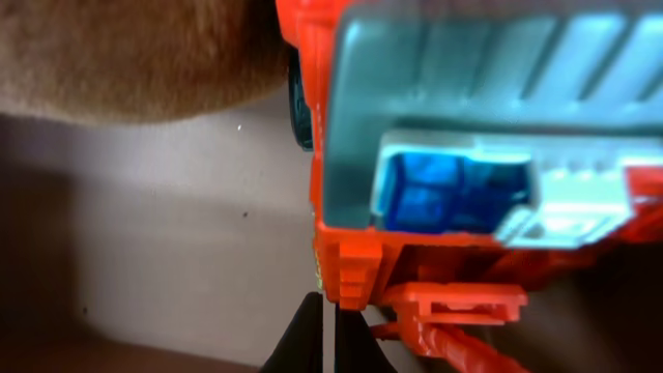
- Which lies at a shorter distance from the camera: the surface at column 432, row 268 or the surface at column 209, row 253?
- the surface at column 432, row 268
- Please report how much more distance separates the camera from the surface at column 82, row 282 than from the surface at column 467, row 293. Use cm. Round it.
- ~6 cm
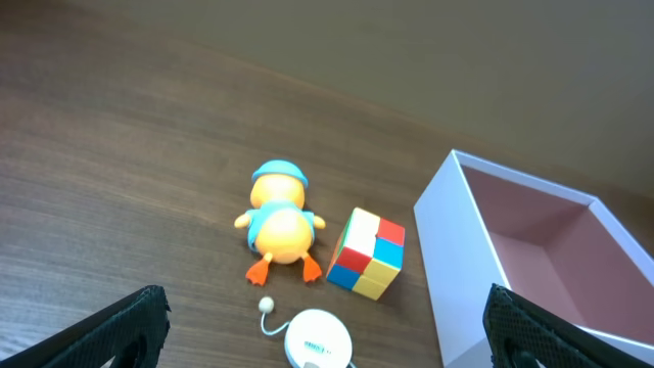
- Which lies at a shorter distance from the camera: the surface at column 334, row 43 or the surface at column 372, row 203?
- the surface at column 372, row 203
